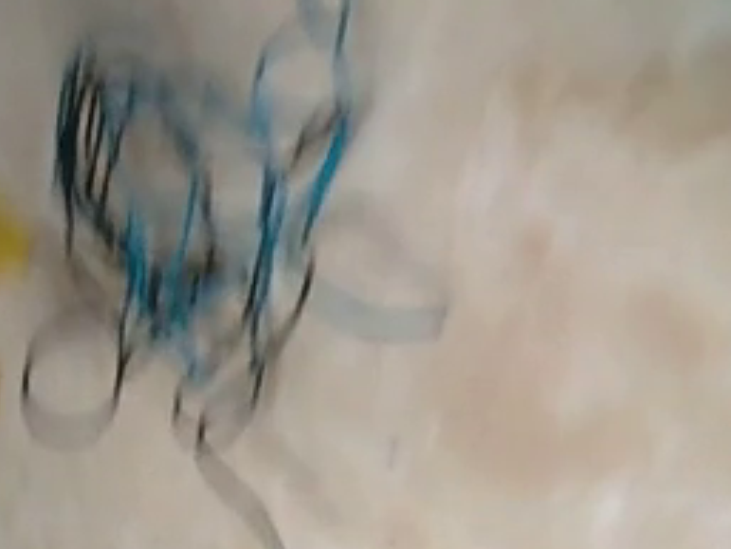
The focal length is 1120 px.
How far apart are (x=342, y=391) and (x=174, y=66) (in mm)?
132

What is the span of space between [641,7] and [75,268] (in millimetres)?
238

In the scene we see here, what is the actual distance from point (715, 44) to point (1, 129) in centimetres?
30.7

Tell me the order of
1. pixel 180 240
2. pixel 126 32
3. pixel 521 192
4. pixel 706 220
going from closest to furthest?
pixel 706 220, pixel 521 192, pixel 180 240, pixel 126 32

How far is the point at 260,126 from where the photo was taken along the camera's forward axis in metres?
0.347

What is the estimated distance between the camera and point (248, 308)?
0.343m

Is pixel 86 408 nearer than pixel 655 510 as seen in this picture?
No

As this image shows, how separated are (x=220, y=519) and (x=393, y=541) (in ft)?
0.237

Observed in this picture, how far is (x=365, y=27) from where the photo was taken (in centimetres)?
31.7

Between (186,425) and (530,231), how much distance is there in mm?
144

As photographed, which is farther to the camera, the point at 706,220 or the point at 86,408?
the point at 86,408

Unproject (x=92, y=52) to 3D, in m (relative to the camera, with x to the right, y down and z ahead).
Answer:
(-0.096, -0.079, 0.413)

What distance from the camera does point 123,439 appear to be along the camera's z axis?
38.6 cm

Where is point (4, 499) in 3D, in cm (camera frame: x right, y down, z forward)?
(-13.3, 8.4, 43.8)

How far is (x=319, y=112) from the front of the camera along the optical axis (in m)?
0.327

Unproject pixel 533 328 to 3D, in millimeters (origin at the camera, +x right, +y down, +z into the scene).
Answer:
(41, 13, 270)

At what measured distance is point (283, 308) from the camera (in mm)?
334

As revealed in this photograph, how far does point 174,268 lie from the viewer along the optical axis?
371 mm

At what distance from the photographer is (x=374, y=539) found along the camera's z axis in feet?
0.996

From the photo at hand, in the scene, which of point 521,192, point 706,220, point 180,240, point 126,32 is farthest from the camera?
point 126,32

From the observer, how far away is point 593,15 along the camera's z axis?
26.2 centimetres

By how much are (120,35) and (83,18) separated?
2.7cm

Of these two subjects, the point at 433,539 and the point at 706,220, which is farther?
the point at 433,539
